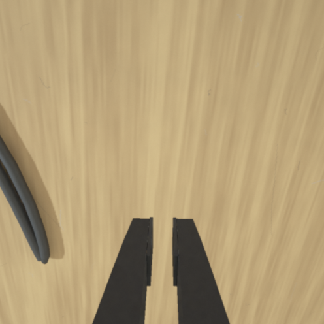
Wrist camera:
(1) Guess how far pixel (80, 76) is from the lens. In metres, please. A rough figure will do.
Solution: Around 0.15 metres.
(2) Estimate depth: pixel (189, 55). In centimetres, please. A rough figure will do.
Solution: Around 14 centimetres.
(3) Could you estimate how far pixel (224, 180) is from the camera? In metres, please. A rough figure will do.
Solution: Around 0.18 metres.
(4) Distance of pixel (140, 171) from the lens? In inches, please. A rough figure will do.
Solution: Around 7 inches.
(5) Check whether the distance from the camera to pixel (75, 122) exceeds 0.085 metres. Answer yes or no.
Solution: Yes.
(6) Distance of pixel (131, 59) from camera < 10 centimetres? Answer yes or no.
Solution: No.
